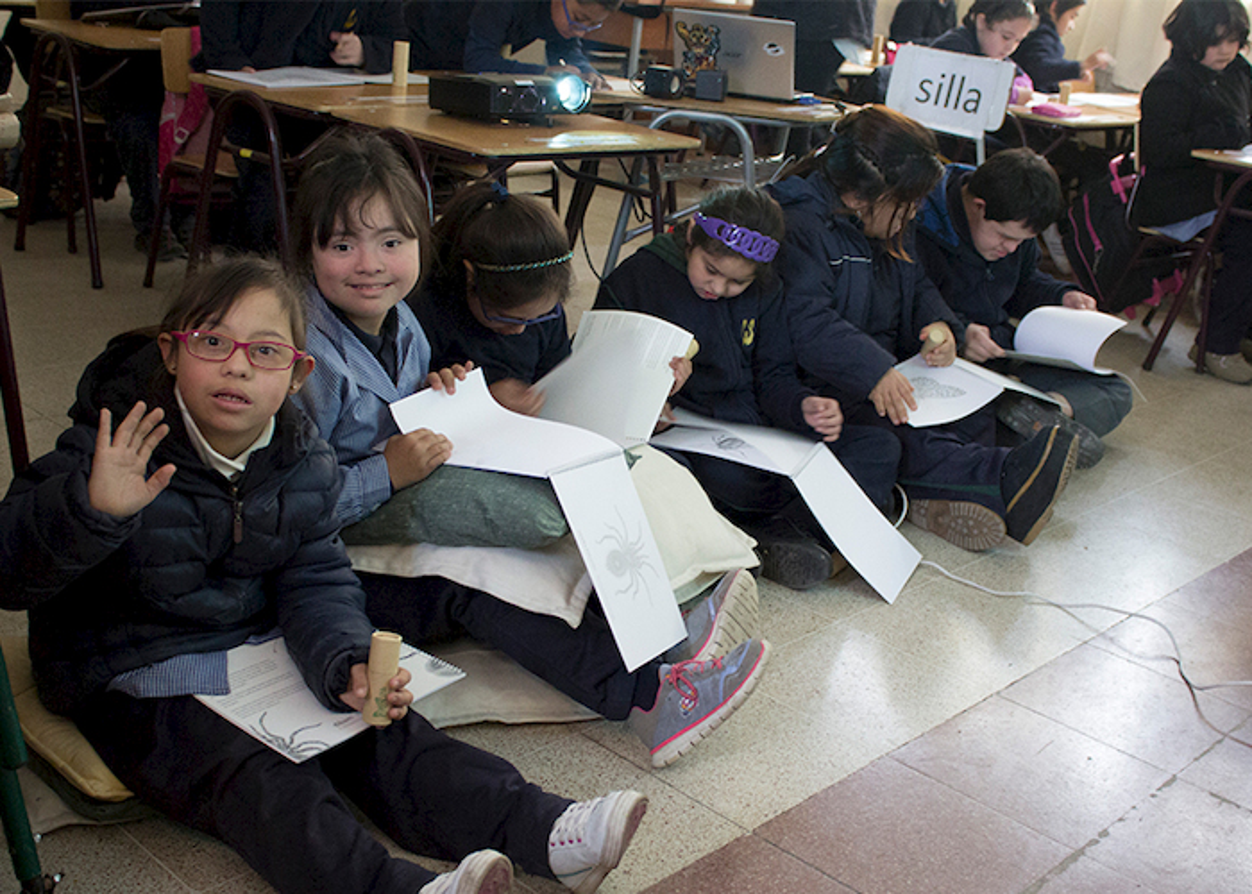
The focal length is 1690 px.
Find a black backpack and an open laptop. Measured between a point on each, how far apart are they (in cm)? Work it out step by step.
Black backpack: pixel (1109, 242), depth ≈ 433.1 cm
Open laptop: pixel (739, 50), depth ≈ 403.2 cm
Gap across the image ≈ 105.9 cm
Depth gap = 433.1 - 403.2 = 29.9 cm
Straight-line distance = √(gap across the image² + depth gap²) = √(105.9² + 29.9²) = 110.0 cm
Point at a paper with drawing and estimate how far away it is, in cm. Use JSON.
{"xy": [578, 496], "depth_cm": 225.1}
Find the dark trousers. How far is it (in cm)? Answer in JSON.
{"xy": [517, 639], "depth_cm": 223.9}
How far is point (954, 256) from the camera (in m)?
3.301
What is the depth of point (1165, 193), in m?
4.187
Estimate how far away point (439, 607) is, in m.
2.273
